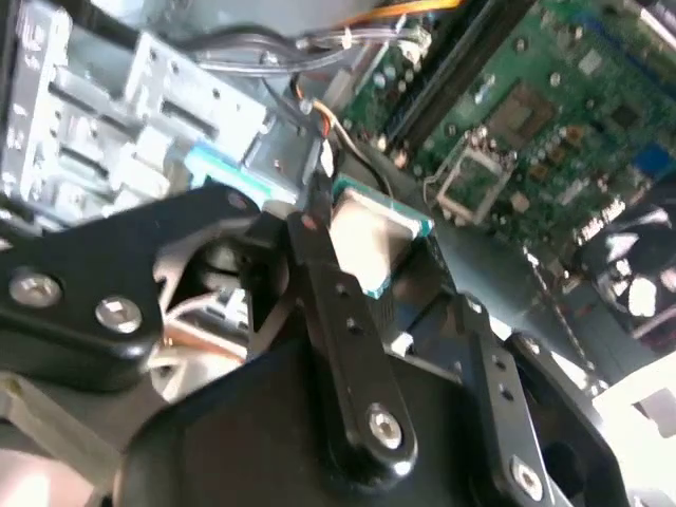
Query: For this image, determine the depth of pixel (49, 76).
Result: Approx. 7.3 inches.
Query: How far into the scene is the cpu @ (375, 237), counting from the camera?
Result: Approx. 6.0 inches.
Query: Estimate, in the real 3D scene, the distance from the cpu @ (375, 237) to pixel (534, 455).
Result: Approx. 3.5 inches.
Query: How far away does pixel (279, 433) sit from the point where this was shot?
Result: Approx. 2.5 inches.
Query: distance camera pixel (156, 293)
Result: Approx. 2.9 inches.
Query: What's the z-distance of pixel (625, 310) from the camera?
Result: Approx. 11.2 inches.
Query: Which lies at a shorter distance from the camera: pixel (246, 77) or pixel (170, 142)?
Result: Pixel (170, 142).
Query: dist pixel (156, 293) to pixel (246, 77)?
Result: Approx. 8.4 inches.
